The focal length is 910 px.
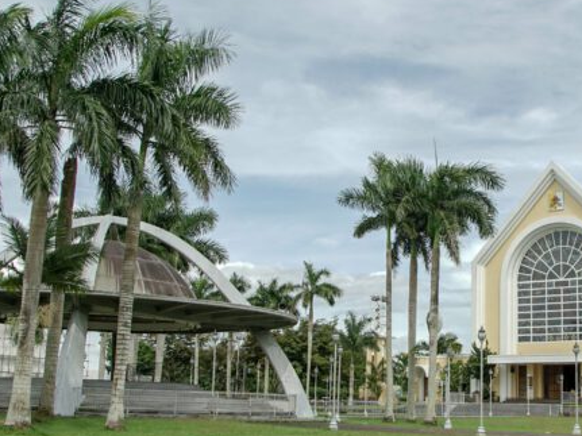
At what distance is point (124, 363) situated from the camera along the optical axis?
25654 mm

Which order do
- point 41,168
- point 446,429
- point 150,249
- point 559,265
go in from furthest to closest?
point 559,265 > point 150,249 > point 446,429 > point 41,168

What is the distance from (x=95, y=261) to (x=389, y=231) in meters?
11.9

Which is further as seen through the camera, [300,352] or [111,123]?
[300,352]

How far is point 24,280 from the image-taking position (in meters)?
23.9

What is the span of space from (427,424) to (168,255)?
64.3ft

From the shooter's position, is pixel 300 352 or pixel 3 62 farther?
pixel 300 352

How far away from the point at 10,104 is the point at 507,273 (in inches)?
1843

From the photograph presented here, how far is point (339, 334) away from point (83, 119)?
47.9 m

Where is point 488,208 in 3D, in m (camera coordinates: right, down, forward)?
(8.00, -0.37, 36.36)

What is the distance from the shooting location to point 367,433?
1030 inches

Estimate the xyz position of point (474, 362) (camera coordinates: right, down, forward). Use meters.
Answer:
(13.23, 10.47, 64.81)

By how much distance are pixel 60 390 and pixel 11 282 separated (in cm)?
666

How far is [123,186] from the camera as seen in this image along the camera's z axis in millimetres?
29127

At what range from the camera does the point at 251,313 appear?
36.6 meters

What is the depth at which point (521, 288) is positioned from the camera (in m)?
64.4

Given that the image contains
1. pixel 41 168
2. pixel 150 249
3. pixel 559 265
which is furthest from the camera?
pixel 559 265

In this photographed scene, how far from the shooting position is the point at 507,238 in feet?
212

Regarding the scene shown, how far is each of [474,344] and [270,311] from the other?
31.2 metres

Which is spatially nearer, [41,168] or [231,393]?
[41,168]

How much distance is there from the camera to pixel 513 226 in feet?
212

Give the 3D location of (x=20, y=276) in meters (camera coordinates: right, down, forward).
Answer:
(-7.46, 1.63, 27.39)

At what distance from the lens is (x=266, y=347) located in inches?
1539
